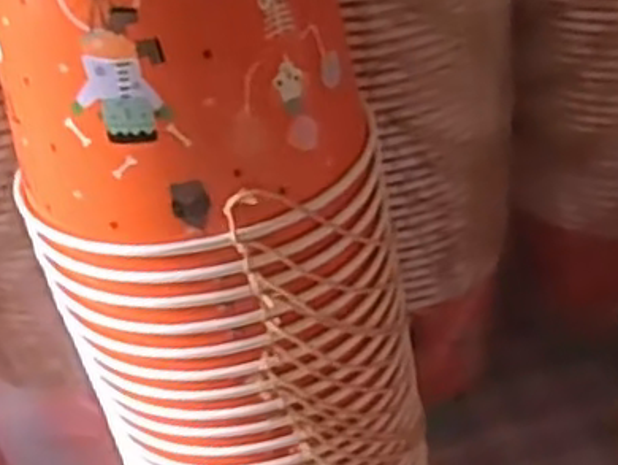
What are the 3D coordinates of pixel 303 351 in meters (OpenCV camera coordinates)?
(-0.002, 0.051, 0.421)

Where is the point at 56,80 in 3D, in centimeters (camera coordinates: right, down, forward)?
(-9.3, -5.6, 37.1)

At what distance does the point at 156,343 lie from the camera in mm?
431

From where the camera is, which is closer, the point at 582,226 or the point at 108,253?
the point at 108,253

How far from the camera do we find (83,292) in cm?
42.7

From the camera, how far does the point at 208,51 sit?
361mm

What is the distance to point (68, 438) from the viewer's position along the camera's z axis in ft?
2.12

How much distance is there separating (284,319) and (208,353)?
0.127 ft

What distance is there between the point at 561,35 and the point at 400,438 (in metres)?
0.26

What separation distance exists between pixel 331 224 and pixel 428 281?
0.696ft

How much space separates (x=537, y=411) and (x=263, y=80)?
436 millimetres

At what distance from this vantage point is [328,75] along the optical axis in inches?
15.77

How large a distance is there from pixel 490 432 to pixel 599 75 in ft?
0.92

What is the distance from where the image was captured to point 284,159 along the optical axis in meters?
0.39

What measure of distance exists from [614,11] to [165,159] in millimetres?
306

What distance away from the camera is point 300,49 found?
1.263ft

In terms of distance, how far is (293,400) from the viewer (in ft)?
1.44

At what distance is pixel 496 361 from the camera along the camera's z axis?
76.9 cm

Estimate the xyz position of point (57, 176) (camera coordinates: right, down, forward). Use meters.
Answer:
(-0.100, -0.022, 0.397)

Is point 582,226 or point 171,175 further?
point 582,226
